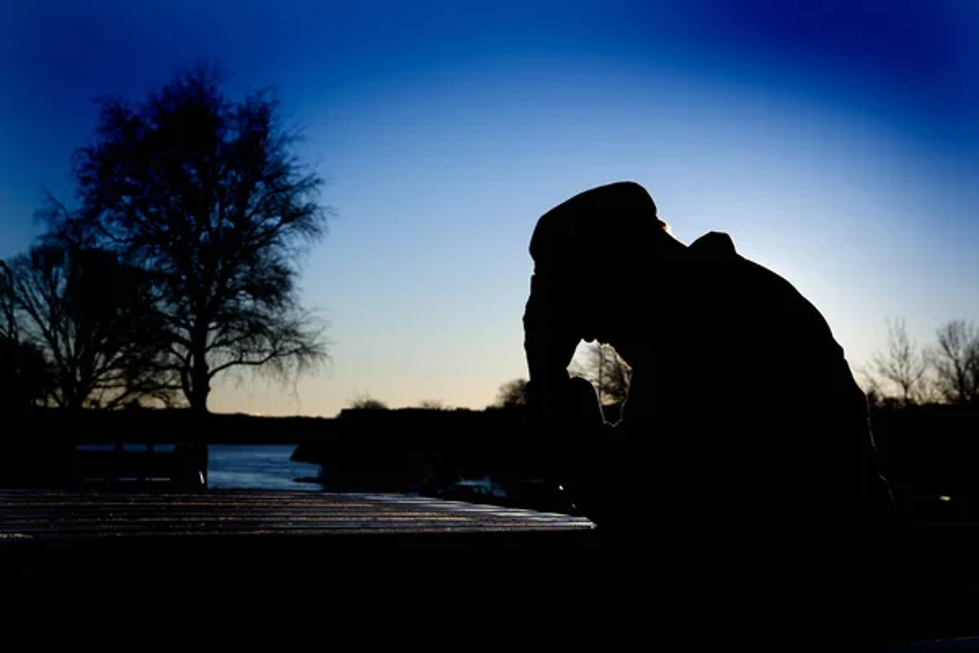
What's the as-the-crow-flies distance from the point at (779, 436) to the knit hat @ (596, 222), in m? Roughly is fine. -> 0.5 m.
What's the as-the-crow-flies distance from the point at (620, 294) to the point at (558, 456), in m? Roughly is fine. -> 0.3 m.
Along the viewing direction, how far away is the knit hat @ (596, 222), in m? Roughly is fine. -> 2.3 m.
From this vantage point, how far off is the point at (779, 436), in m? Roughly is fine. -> 2.2 m.
